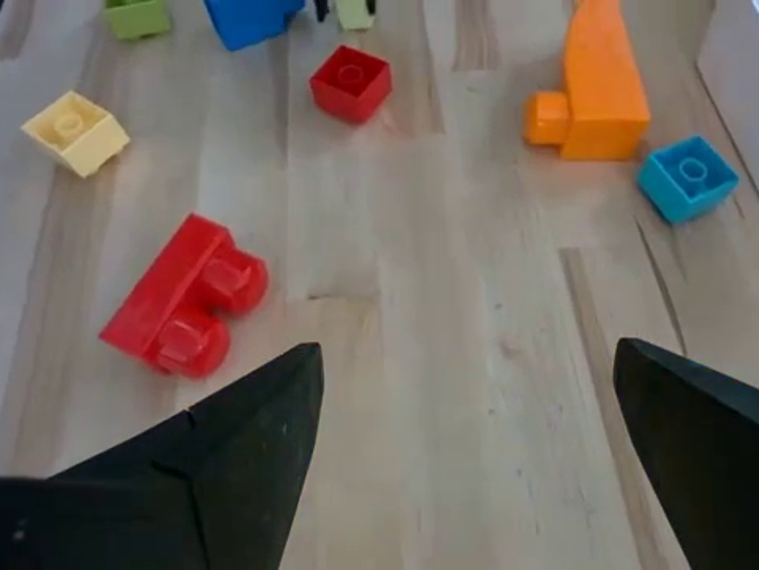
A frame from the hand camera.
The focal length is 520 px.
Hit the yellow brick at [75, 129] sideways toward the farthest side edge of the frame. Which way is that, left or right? right
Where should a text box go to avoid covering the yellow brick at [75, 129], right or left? right
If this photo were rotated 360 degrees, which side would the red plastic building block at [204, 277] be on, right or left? left
